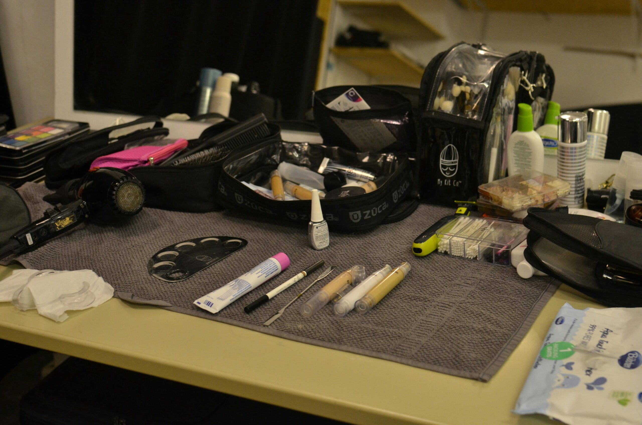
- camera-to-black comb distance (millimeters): 1141
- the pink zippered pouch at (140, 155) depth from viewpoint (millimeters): 1103
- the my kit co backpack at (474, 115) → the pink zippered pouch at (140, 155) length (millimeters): 496
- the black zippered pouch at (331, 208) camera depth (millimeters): 964
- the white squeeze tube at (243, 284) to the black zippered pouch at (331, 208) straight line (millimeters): 175
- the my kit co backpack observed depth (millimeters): 1035
